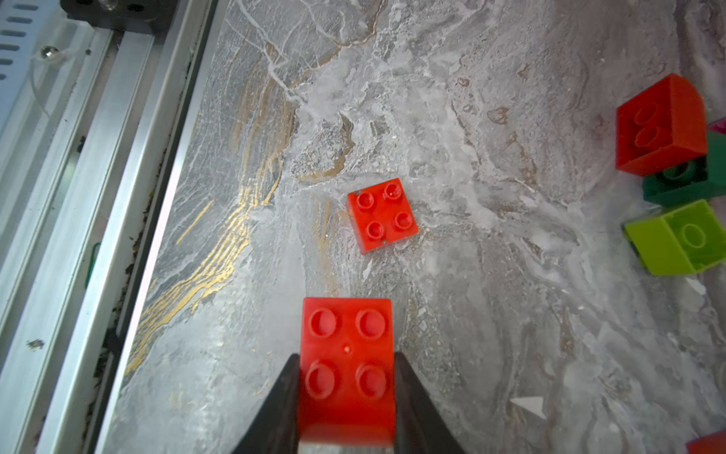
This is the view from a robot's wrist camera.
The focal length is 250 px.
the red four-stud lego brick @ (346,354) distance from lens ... 83 millimeters
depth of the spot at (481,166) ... 168 millimeters
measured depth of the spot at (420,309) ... 146 millimeters
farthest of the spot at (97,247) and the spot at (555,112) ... The spot at (555,112)
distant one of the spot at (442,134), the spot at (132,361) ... The spot at (442,134)
